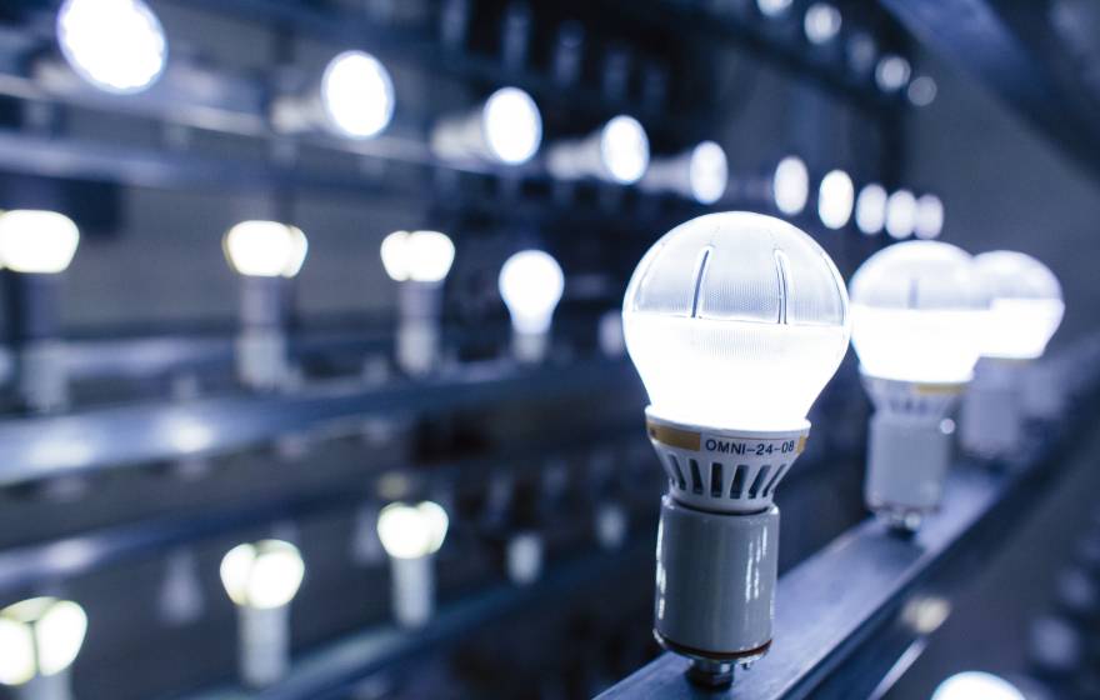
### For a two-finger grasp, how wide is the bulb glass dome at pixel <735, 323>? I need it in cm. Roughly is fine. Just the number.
6

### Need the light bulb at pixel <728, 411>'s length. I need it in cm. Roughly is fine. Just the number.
13

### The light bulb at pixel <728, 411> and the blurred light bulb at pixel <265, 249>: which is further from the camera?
blurred light bulb

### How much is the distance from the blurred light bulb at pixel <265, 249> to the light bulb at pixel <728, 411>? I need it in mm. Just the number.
470

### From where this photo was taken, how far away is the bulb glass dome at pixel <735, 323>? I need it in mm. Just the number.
250

